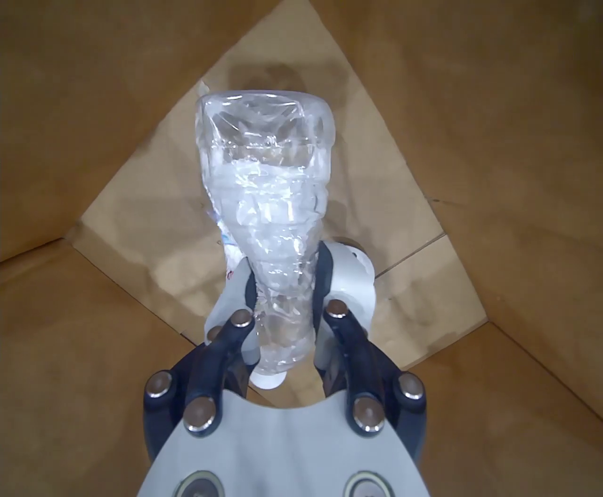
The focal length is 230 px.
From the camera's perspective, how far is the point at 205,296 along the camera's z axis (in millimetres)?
185

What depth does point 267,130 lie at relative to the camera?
0.082 metres

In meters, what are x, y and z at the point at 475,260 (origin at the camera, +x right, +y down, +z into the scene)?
(0.120, 0.007, 0.150)

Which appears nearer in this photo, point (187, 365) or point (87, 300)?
point (187, 365)

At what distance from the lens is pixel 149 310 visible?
0.184 m

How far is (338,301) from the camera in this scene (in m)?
0.094

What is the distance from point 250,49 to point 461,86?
11.5 cm

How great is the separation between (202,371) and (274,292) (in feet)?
0.143

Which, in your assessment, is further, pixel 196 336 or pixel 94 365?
pixel 196 336

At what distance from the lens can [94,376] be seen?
0.123 m

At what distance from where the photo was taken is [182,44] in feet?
0.295

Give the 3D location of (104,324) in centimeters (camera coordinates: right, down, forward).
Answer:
(-12.7, 4.9, 14.7)

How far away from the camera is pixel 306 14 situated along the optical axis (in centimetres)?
11.7

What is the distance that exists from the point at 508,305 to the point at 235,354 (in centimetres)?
17.8

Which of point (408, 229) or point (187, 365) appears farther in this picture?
point (408, 229)

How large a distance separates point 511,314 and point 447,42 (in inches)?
6.84

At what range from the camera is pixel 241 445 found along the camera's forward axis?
52mm
